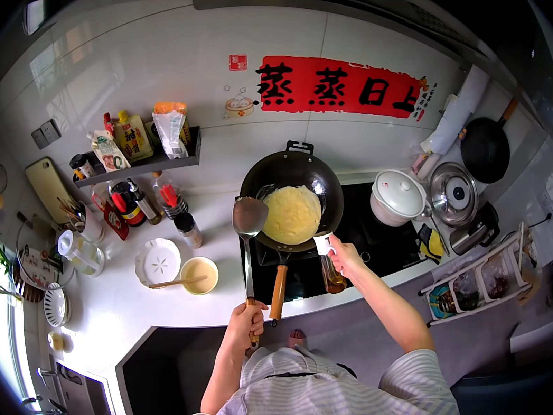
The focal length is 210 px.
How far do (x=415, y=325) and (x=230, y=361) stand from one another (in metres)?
0.383

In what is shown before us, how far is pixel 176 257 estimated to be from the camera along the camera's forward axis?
0.707 m

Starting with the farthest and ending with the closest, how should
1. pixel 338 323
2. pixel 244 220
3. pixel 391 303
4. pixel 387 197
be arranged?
pixel 338 323 > pixel 387 197 > pixel 244 220 > pixel 391 303

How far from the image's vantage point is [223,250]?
0.728m

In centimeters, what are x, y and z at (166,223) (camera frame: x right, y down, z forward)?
(-44.2, 6.4, 77.8)

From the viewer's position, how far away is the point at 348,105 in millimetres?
651

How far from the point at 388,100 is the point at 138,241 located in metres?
1.109

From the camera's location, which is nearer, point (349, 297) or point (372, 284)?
point (372, 284)

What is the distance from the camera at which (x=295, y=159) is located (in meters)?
0.717

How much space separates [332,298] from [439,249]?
56.8 cm

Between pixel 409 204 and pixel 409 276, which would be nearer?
pixel 409 204

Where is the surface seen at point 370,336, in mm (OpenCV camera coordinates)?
(673, 928, 1216)

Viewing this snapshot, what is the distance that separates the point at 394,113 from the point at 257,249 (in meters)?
0.750

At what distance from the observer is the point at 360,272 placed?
0.426m

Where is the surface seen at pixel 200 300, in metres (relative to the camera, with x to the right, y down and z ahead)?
(-0.249, 0.302, 0.619)

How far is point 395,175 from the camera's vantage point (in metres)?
0.728

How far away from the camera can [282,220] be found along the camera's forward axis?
758mm

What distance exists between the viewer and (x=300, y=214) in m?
0.777

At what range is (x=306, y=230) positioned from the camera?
2.358 ft

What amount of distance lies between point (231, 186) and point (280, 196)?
0.224 meters

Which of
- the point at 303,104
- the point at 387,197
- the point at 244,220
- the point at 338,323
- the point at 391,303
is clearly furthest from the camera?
the point at 338,323

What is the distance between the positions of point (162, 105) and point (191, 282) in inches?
21.42

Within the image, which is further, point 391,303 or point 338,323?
point 338,323
